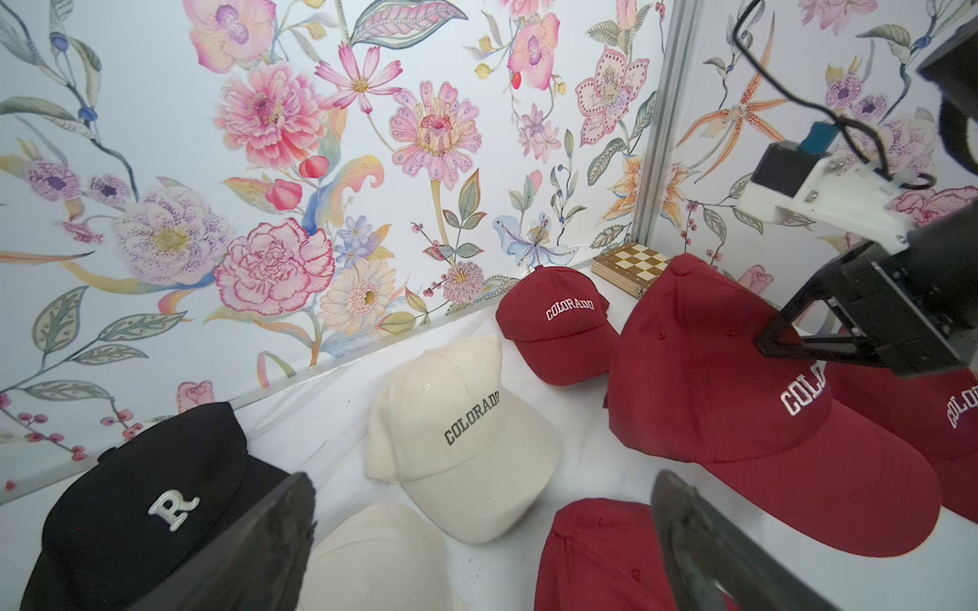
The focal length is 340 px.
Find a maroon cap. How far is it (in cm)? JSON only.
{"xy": [551, 316], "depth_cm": 52.5}
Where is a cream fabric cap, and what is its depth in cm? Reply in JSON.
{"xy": [466, 446], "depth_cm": 38.8}
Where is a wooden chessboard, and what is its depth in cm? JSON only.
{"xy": [633, 264], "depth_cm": 67.9}
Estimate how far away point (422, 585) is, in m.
0.266
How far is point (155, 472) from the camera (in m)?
0.333
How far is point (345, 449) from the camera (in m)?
0.433
